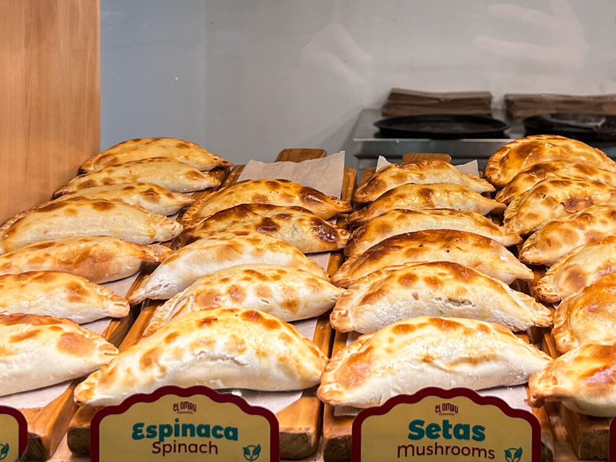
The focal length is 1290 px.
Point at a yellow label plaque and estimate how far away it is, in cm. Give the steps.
Location: (447, 433)
Edge pixels: (353, 431), (541, 435)
Apparent size = sqrt((541 - 353)^2 + (435 - 431)^2) = 188 px
Real size: about 9.6 cm
Depth = focal length * real size / apparent size = 1290 * 9.6 / 188 = 65.9 cm
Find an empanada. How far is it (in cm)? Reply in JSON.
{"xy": [2, 357], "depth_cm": 70.9}
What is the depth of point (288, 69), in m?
1.004
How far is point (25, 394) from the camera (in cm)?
71.5
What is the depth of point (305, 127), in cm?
102.4
